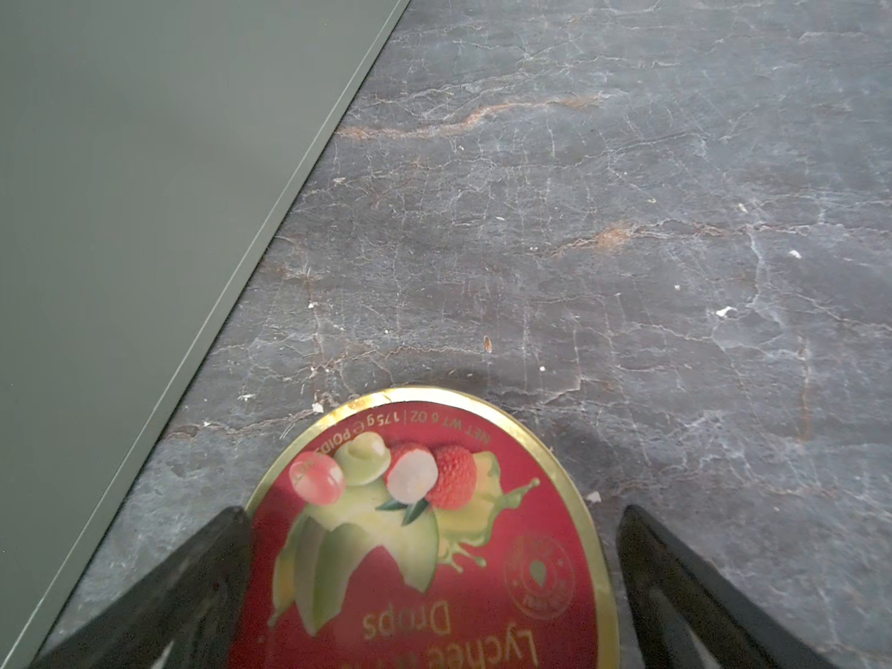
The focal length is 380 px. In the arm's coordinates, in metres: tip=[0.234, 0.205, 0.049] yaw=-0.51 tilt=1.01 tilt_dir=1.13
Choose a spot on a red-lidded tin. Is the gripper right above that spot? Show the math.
Red-lidded tin: at (430, 556)
Where the gripper would land: (429, 533)
Gap right in the picture ≈ 0.001 m
Gap up in the picture ≈ -0.005 m
Picture right, in the arm's axes = (cos(yaw), sin(yaw)) = (cos(-0.51), sin(-0.51)) = (0.873, -0.488)
Picture up, in the arm's axes = (-sin(yaw), cos(yaw)) = (0.488, 0.873)
Move = gap right × picture right + gap up × picture up = 0.001 × (0.873, -0.488) + (-0.005) × (0.488, 0.873) = (-0.002, -0.005) m
Goal = tip + move = (0.234, 0.205) + (-0.002, -0.005) = (0.232, 0.200) m
Length of the move = √((-0.002)² + (-0.005)²) = 0.005 m
Lined up (within 0.02 m)? 0.005 < 0.02, so yes
